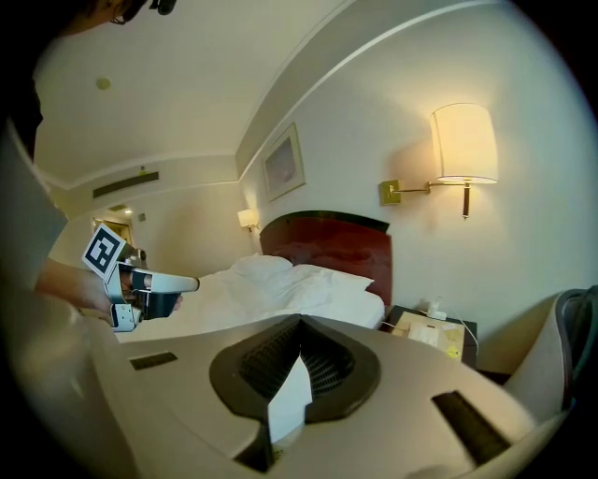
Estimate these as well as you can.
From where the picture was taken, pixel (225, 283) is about 1.35 m away.
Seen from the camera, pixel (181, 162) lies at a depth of 2.01 m.
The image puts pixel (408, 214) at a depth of 0.63 m.
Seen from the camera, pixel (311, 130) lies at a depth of 0.97 m.
